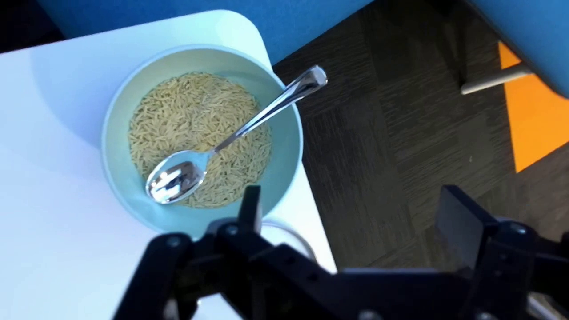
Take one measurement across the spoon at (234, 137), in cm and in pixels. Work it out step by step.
True size ~ 16.8 cm
Endpoints: (148, 195), (326, 77)
Size in pixels = sqrt((326 - 148)**2 + (195 - 77)**2) = 214 px
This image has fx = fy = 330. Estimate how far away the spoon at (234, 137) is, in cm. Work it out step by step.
Distance = focal length * true size / size in pixels = 330 * 16.8 / 214 = 25.9 cm
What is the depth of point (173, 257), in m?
0.10
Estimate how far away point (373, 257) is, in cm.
125.4
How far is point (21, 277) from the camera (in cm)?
28.0
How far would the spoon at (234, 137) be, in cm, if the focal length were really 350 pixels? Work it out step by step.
Distance = focal length * true size / size in pixels = 350 * 16.8 / 214 = 27.5 cm
